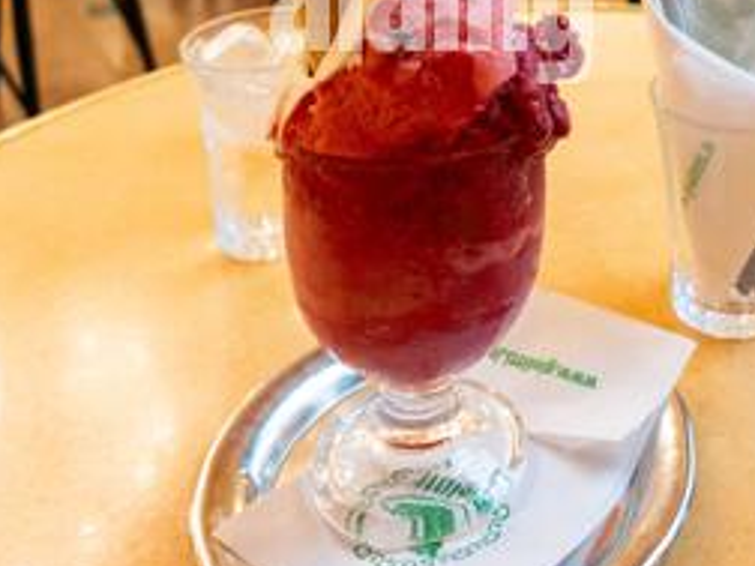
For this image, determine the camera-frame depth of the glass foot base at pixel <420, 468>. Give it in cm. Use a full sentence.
The distance from the camera to the glass foot base at pixel <420, 468> is 65.6 centimetres.
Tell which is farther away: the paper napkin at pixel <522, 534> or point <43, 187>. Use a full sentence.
Comparing how far the paper napkin at pixel <522, 534> and point <43, 187> are from the camera, the farther is point <43, 187>.
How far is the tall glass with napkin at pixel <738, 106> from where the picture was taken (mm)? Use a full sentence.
The range from the camera to the tall glass with napkin at pixel <738, 106> is 713 millimetres.
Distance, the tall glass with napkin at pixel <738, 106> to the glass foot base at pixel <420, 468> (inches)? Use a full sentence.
Between the tall glass with napkin at pixel <738, 106> and the glass foot base at pixel <420, 468>, the distance is 6.7 inches.
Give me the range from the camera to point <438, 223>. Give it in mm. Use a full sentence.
Point <438, 223> sits 602 millimetres from the camera.
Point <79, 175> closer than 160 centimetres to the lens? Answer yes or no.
yes
